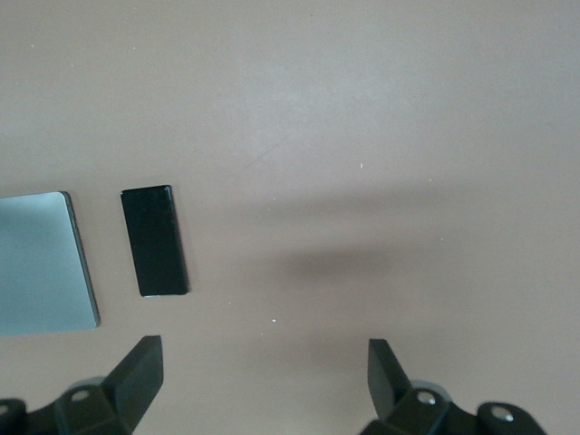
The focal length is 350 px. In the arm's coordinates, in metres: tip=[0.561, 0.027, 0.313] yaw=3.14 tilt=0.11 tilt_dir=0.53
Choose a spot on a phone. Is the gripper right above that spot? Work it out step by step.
Phone: pixel (148, 206)
Going straight down, the gripper lands at: (305, 222)
Error right in the image ≈ -0.218 m
Error up in the image ≈ 0.023 m
Image right, in the arm's axes = (cos(yaw), sin(yaw)) = (cos(3.14), sin(3.14)) = (-1.000, 0.002)
Image up, in the arm's axes = (-sin(yaw), cos(yaw)) = (-0.002, -1.000)
Move = error right × image right + error up × image up = -0.218 × (-1.000, 0.002) + 0.023 × (-0.002, -1.000) = (0.218, -0.023) m
New position = tip + move = (0.561, 0.027) + (0.218, -0.023) = (0.779, 0.004) m
Length of the move = √(0.218² + (-0.023)²) = 0.219 m
Lined up (within 0.02 m)? 0.219 ≥ 0.02, so no
